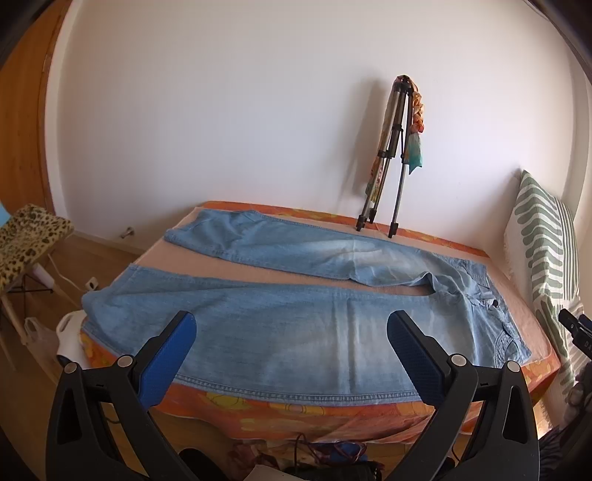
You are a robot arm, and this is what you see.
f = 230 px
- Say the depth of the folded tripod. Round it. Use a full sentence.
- The folded tripod has a depth from the camera of 51 cm.
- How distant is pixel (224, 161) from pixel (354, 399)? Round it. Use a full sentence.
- The segment joining pixel (354, 399) and pixel (224, 161) has a length of 72 cm.
